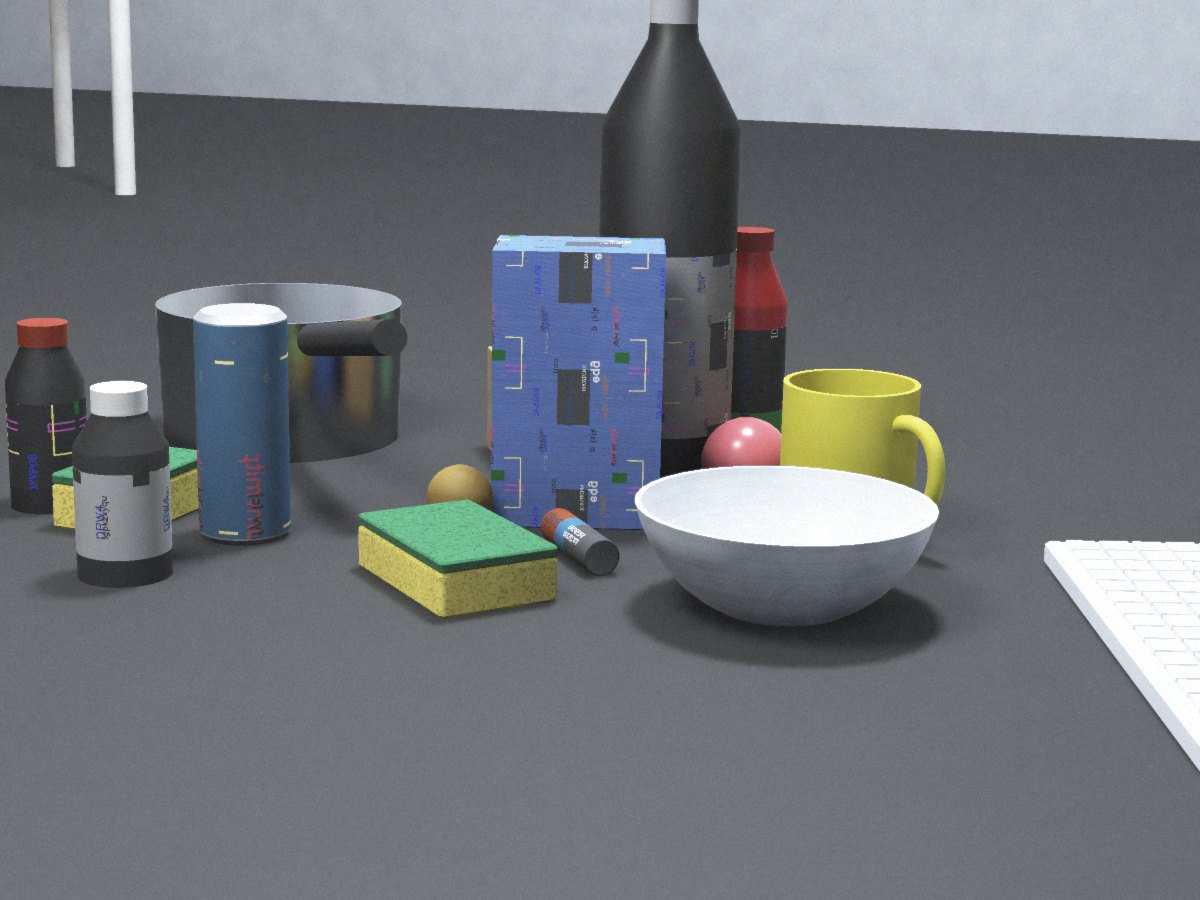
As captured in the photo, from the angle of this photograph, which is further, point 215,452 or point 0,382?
point 0,382

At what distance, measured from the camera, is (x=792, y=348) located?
5.912 feet

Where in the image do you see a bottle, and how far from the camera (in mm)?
[42,411], 1222 mm

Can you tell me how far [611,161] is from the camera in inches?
49.86

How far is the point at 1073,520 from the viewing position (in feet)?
4.163

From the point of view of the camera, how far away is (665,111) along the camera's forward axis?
1245 mm

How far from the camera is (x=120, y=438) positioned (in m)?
1.086

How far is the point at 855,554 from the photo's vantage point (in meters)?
1.010

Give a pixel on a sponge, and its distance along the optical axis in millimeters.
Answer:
(458, 558), 1059 millimeters

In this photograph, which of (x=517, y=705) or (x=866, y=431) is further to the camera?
(x=866, y=431)

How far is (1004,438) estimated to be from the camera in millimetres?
1481

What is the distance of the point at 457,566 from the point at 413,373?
0.628m

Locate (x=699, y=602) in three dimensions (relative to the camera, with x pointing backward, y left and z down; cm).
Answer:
(-109.5, -5.3, 8.2)

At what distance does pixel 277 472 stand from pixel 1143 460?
0.616 m

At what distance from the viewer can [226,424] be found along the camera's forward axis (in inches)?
45.68

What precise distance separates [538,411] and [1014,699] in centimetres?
36.9

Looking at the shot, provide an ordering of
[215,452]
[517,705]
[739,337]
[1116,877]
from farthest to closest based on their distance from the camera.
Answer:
[739,337]
[215,452]
[517,705]
[1116,877]

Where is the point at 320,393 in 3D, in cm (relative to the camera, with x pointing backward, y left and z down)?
(-136.6, 18.7, -3.8)

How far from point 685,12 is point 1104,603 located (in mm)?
450
